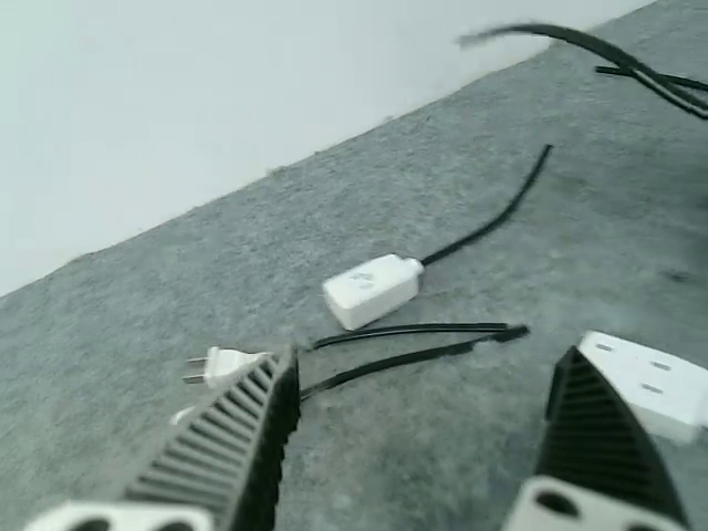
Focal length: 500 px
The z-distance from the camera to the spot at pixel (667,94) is 38 cm.
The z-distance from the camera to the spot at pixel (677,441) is 20 cm.
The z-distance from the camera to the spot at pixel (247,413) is 10 cm.
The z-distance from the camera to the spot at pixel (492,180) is 36 cm.
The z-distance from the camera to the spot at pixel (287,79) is 43 cm.
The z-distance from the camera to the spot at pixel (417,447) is 23 cm.
